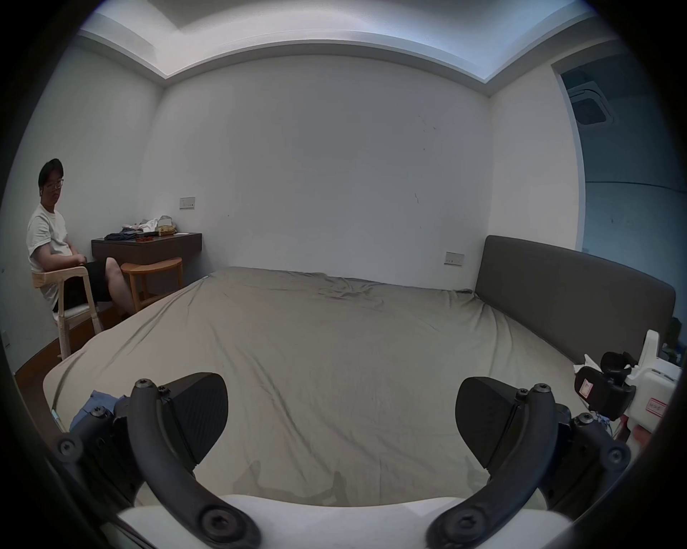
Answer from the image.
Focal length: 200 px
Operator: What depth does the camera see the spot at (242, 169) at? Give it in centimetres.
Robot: Roughly 123.9 cm from the viewpoint.
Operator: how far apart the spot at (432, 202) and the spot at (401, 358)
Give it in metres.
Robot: Close to 1.177 m.
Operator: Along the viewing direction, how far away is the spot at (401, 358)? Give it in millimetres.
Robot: 616 mm or so.
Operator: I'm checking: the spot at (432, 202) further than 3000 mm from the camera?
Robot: No
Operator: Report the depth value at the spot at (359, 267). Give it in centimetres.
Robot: The depth is 144.9 cm.
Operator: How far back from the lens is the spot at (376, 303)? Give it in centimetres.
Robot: The depth is 107.2 cm.
